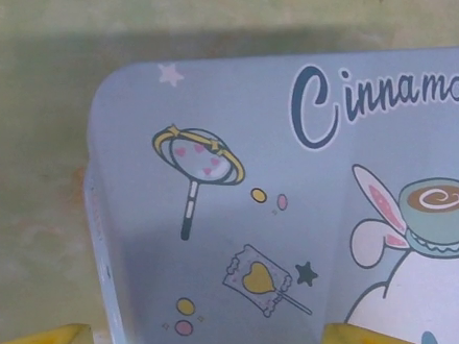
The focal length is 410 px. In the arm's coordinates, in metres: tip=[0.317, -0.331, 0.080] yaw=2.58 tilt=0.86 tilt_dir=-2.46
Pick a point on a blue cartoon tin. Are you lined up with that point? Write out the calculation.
Blue cartoon tin: at (276, 197)
Where the gripper would land if it went straight down: (206, 319)
Offset right in the picture ≈ 0.014 m
Offset up in the picture ≈ 0.028 m
Picture right, in the arm's axes = (cos(yaw), sin(yaw)) = (cos(2.58), sin(2.58)) = (-0.846, 0.533)
Picture up, in the arm's axes = (-sin(yaw), cos(yaw)) = (-0.533, -0.846)
Move = offset right × picture right + offset up × picture up = 0.014 × (-0.846, 0.533) + 0.028 × (-0.533, -0.846) = (-0.027, -0.016) m
New position = tip + move = (0.317, -0.331) + (-0.027, -0.016) = (0.290, -0.347) m
Length of the move = √((-0.027)² + (-0.016)²) = 0.031 m
Lined up (within 0.02 m)? 0.031 ≥ 0.02, so no
